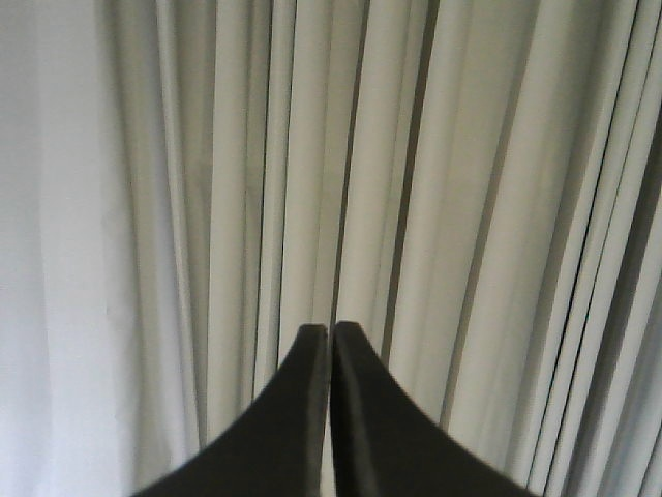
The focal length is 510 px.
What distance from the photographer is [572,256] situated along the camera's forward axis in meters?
0.912

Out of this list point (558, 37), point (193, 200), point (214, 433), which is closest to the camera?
point (558, 37)

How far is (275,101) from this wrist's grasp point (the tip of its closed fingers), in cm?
79.4

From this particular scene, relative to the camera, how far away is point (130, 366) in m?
0.960

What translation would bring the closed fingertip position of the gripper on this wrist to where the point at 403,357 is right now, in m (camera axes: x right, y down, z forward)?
(0.140, 0.211, 0.849)

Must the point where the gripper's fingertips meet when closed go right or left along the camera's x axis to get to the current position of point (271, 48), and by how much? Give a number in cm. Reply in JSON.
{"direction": "left", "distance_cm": 9.7}

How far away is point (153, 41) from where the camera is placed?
2.762 ft

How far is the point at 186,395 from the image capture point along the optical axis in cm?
102.5

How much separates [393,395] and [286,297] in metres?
0.893

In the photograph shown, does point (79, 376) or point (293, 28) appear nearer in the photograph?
point (293, 28)

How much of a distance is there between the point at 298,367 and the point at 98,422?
3.498 feet

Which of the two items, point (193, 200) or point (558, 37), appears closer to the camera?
point (558, 37)

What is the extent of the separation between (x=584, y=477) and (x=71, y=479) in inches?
39.55

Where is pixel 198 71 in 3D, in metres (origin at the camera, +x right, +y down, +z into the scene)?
(-0.222, -0.267, 0.870)

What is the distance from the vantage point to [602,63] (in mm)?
830

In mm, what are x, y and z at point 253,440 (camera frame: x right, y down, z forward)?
(-11, 31, 75)

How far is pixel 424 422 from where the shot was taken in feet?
0.251

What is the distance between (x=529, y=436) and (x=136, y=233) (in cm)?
82.9

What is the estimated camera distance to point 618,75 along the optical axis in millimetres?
817

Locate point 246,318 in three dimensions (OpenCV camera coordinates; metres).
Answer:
(-0.164, 0.175, 1.014)

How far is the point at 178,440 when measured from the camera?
105.3 cm

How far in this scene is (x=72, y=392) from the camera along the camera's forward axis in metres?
0.969

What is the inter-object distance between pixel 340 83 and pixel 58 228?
54.4cm

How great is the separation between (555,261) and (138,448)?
87.5 centimetres

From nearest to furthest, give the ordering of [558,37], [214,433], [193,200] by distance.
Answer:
[558,37] → [193,200] → [214,433]

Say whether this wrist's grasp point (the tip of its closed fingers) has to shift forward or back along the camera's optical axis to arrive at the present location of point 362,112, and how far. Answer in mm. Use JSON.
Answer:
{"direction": "forward", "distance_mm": 752}
